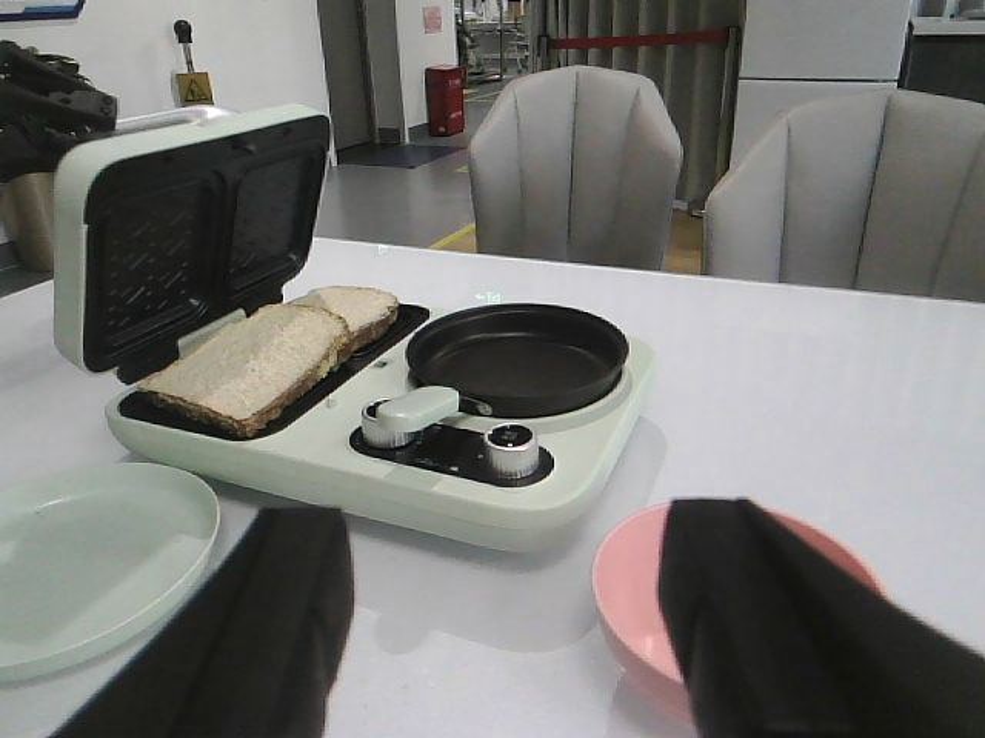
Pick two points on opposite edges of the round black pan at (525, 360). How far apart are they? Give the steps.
True size ≈ 15.6 cm
Edges: (408, 360), (624, 360)
Size in the image = 624 - 408 = 216 px
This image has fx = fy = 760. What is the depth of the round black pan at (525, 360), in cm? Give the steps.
Depth = focal length * true size / size in the image = 760 * 15.6 / 216 = 54.9 cm
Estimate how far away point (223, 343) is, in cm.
56.6
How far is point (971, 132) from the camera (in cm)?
113.8
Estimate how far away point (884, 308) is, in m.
0.809
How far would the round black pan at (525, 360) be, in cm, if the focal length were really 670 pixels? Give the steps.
Depth = focal length * true size / size in the image = 670 * 15.6 / 216 = 48.4 cm
